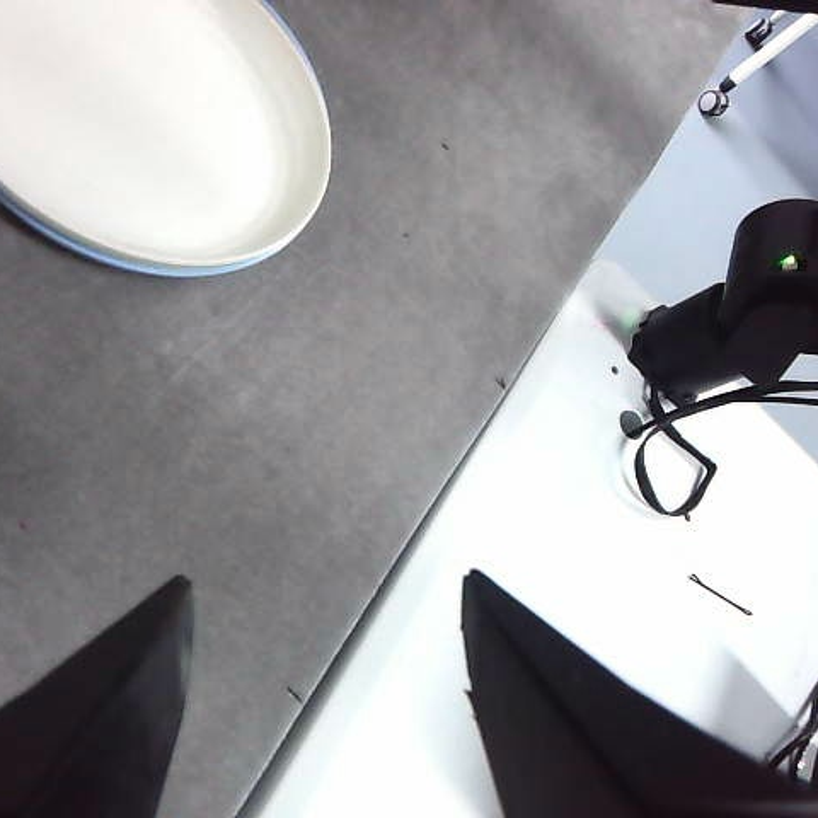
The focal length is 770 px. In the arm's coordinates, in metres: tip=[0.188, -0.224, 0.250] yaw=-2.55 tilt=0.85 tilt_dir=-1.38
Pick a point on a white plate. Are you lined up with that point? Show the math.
White plate: pixel (152, 132)
Spot straight below the gripper: (107, 686)
Gap right in the picture ≈ -0.008 m (measured parallel to the ground, though from here the point appears right of the landing spot)
Gap up in the picture ≈ 0.270 m
Picture right, in the arm's axes = (cos(yaw), sin(yaw)) = (cos(-2.55), sin(-2.55)) = (-0.830, -0.558)
Picture up, in the arm's axes = (-sin(yaw), cos(yaw)) = (0.558, -0.830)
Move = gap right × picture right + gap up × picture up = -0.008 × (-0.830, -0.558) + 0.270 × (0.558, -0.830) = (0.157, -0.220) m
Target = tip + move = (0.188, -0.224) + (0.157, -0.220) = (0.345, -0.444) m
Distance to move = √(0.157² + (-0.220)²) = 0.270 m
Lined up (within 0.02 m)? 0.270 ≥ 0.02, so no
